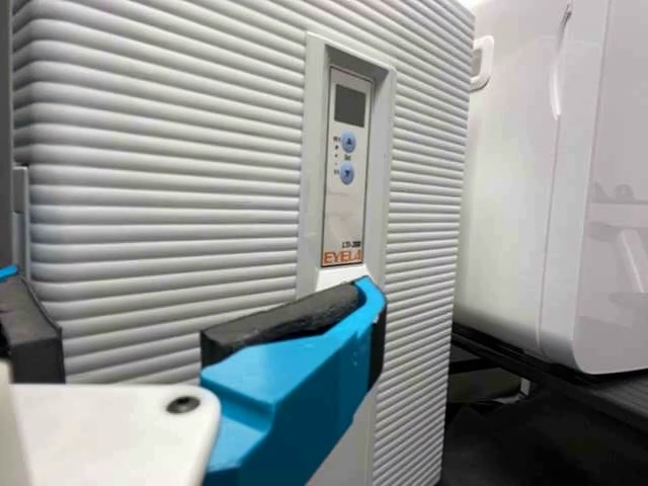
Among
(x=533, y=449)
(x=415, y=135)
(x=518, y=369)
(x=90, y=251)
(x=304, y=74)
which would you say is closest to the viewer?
(x=90, y=251)

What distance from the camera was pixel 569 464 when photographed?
49.9cm

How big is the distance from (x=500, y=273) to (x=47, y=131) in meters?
0.376

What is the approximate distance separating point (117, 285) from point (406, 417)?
0.264m

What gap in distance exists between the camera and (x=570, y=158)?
1.197 ft

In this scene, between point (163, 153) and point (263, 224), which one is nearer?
point (163, 153)

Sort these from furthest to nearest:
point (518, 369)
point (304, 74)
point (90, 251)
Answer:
point (518, 369)
point (304, 74)
point (90, 251)

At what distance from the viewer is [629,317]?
38.8 centimetres

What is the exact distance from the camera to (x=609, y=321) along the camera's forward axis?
1.239 ft

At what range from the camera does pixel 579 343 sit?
1.196ft

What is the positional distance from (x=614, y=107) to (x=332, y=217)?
24.8cm

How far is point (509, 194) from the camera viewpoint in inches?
16.31

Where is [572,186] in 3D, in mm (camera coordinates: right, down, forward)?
(199, -42, 364)

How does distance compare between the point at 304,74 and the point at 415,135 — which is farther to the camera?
the point at 415,135

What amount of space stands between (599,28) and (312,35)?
9.45 inches

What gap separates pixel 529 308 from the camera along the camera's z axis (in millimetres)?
397

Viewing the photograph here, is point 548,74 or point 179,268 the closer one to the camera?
point 179,268

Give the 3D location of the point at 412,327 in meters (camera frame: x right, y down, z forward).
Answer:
(0.072, 0.069, 0.358)

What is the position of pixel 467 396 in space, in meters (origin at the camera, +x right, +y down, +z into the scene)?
(0.227, 0.244, 0.713)

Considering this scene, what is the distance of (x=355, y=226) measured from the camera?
295 mm

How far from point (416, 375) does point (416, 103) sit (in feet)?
0.696

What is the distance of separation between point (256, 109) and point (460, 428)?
1.601ft

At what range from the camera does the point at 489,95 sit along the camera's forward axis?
17.32 inches
